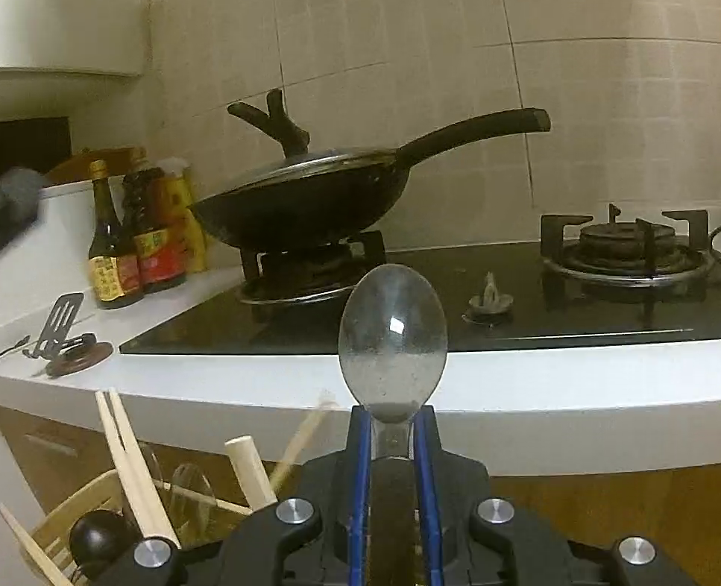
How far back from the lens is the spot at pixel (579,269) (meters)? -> 0.468 meters
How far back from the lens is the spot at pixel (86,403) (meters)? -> 0.399 meters
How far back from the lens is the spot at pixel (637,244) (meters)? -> 0.438 meters
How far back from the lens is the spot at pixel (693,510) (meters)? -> 0.240 meters
